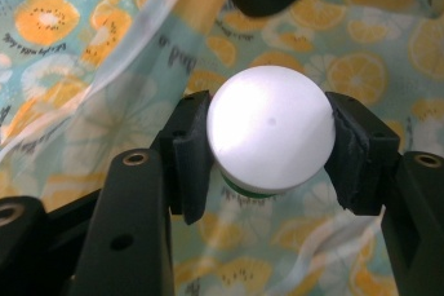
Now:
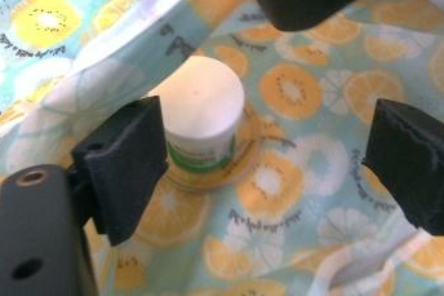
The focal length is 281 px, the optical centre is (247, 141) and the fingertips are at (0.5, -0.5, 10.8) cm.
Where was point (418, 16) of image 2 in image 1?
out of view
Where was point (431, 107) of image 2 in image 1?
[411, 87]
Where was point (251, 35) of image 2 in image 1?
[238, 25]
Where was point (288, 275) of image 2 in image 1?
[276, 254]
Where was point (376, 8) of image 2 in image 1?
out of view
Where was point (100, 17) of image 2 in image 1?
[96, 14]
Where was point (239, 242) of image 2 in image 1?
[230, 215]
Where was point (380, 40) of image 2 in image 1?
[362, 23]
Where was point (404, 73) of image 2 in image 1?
[385, 54]
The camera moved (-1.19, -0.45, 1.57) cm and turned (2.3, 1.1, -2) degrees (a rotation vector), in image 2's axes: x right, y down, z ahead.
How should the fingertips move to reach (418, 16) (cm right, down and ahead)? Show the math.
Match in image 1: out of view, so can't triangulate
Estimated depth ≈ 14.6 cm
Right of the camera ≈ 9.0 cm
Down from the camera ≈ -6.6 cm
From the fingertips = (right, down, depth) − fingertips = (9.0, -6.6, 14.6) − (0.5, -0.5, 10.8) = (8.5, -6.1, 3.8) cm
Would the fingertips close on that exact spot? no
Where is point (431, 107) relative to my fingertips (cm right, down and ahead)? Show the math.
Match in image 1: (411, 87)
Lens distortion: small
Corrected for the turn = (411, 87) rotated by (-2.3, -1.1, 2) degrees = (404, 105)
Disparity in x = 404 − 431 = -27 px
Pixels from centre = 404 − 247 = 157 px
Depth = (focal length × move right − pixels from centre × move ahead) ÷ disparity = (281 × (-1.19) − 157 × 1.57) ÷ (-27) = (-334.39 − 246.49) ÷ (-27) = -580.88 ÷ (-27) = 21.5 cm
Right of the camera = (x − centre x) × depth ÷ focal length = (431 − 247) × 21.5 ÷ 281 = 14.1 cm
Down from the camera = (y − centre y) × depth ÷ focal length = (107 − 141) × 21.5 ÷ 281 = -2.6 cm
From the fingertips = (right, down, depth) − fingertips = (14.1, -2.6, 21.5) − (0.5, -0.5, 10.8) = (13.6, -2.1, 10.7) cm
Would the fingertips close on that exact spot? no
